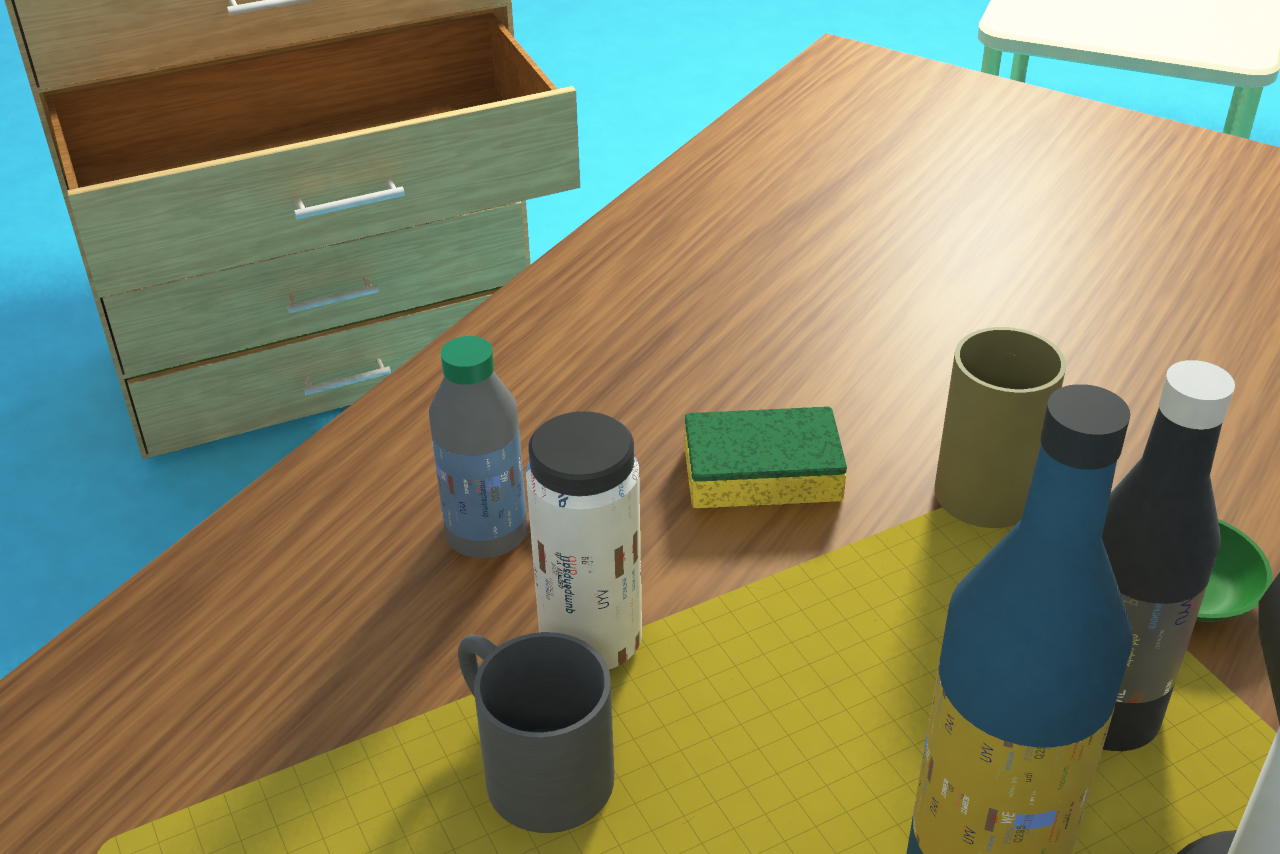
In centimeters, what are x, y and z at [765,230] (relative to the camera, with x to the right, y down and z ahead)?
(10.3, -16.2, 121.4)

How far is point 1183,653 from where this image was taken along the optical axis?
0.765 meters

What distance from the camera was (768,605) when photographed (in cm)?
88.6

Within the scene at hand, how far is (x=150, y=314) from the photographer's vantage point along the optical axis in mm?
2051

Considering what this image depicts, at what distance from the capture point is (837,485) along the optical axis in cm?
94.6

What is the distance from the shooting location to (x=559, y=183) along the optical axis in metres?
1.886

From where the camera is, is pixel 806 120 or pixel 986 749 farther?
pixel 806 120

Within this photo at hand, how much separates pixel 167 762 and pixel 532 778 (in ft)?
0.705

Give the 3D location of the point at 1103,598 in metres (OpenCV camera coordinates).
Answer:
(0.185, 0.068, 0.588)

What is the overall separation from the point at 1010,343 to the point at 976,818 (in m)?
0.357

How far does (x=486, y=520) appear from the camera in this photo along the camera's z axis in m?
0.902

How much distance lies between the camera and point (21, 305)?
2518 millimetres

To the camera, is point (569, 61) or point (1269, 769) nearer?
point (1269, 769)

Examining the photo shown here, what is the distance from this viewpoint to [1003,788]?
0.637 metres

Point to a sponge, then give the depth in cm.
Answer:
(764, 457), 94.7 cm

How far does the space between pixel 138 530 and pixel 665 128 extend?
4.564 ft

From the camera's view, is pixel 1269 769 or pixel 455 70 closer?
pixel 1269 769

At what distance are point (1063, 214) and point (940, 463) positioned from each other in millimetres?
384
